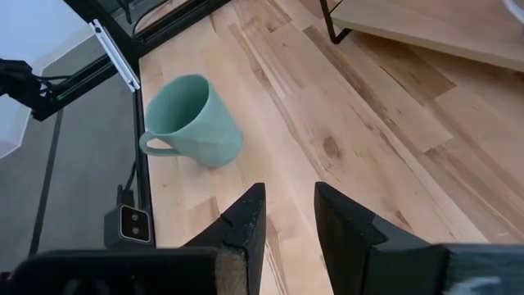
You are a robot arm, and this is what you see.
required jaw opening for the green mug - 11.3 cm.
